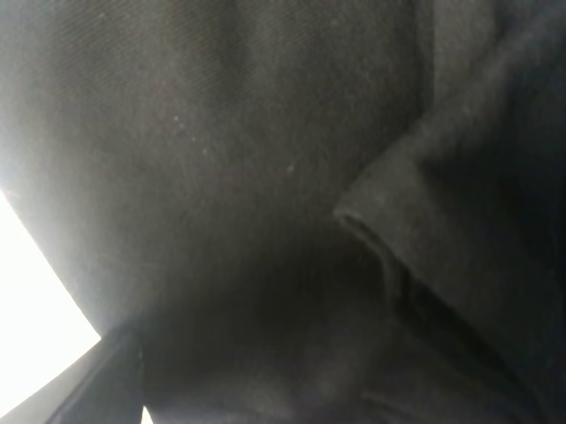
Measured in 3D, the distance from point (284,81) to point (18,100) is 0.045m.
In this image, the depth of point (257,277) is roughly 0.105m.
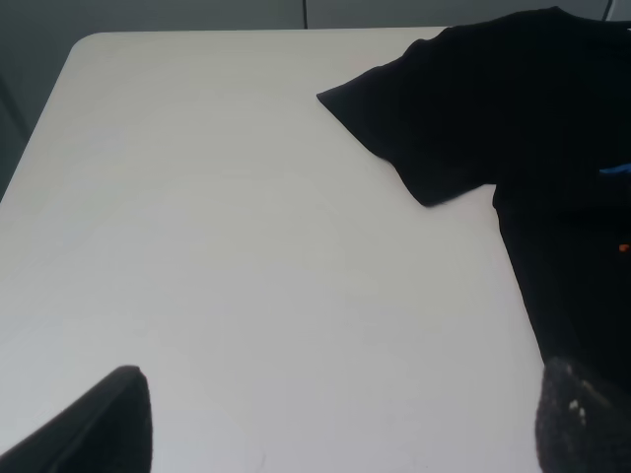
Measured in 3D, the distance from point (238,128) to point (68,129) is 0.139m.
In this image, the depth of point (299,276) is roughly 0.408m.
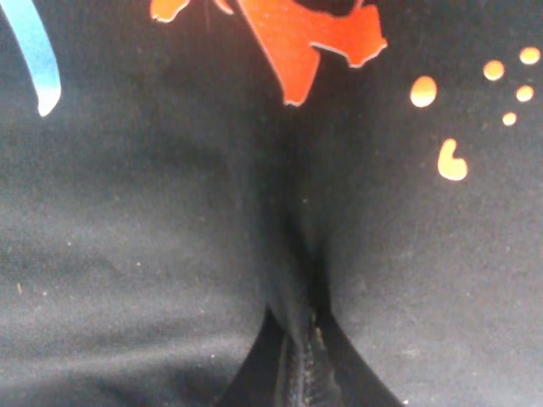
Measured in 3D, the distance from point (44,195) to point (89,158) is 0.013m.
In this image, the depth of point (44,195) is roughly 0.112m.
